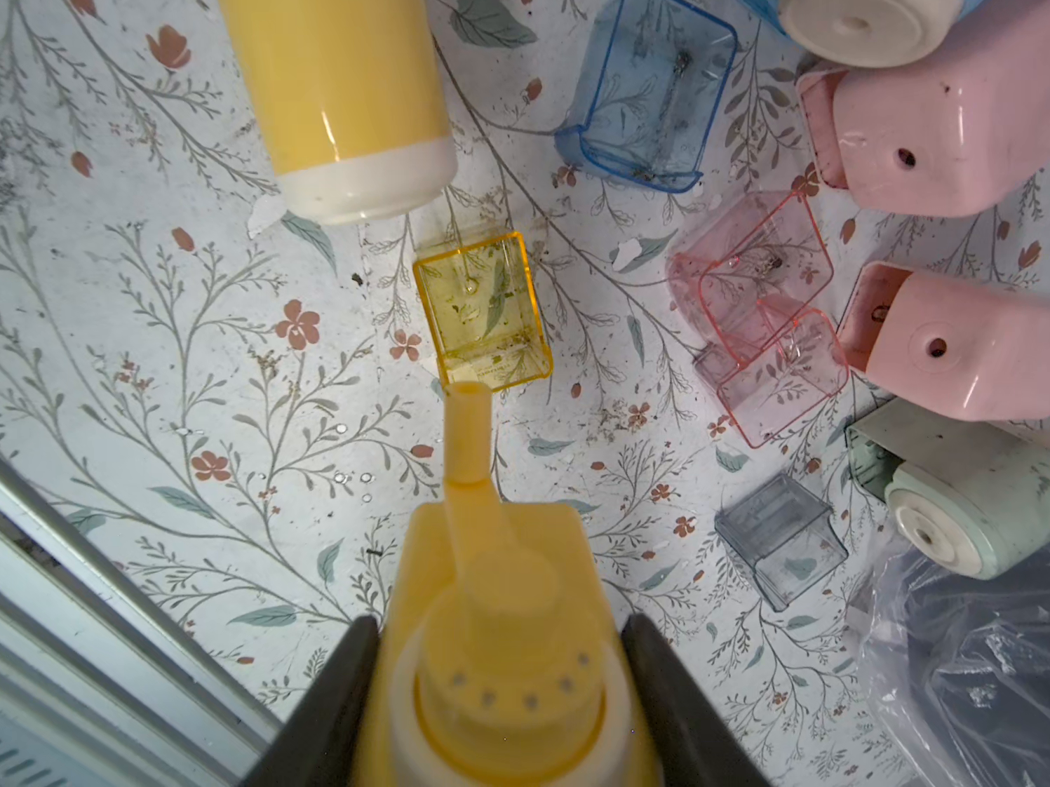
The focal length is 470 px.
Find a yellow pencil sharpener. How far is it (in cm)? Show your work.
Location: (475, 283)
Edge pixels: (466, 247), (503, 388)
Apparent size = √((503 - 466)² + (388 - 247)²) = 146 px
Real size ≈ 6.7 cm
Distance from the camera = focal length · real size / apparent size = 470 · 6.7 / 146 = 21.6 cm
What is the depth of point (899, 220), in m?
0.252
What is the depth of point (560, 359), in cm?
23.8
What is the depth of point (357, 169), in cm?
10.7
